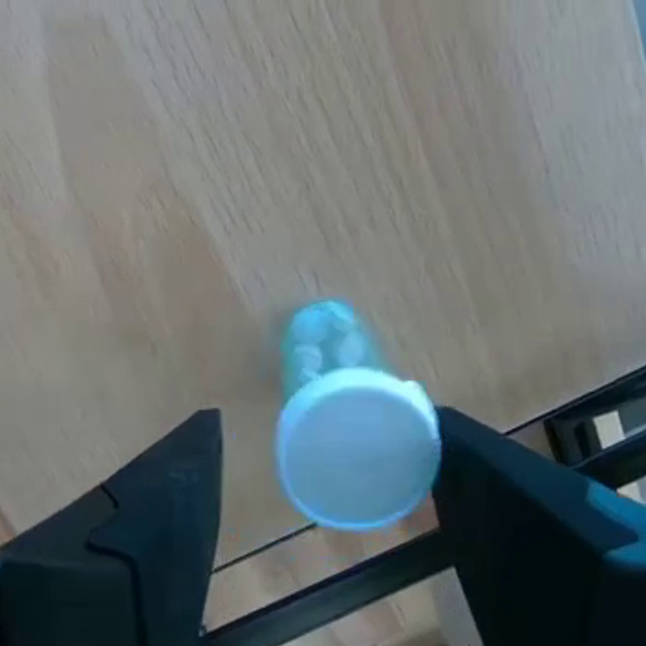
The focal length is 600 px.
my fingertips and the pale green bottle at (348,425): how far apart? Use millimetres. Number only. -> 20
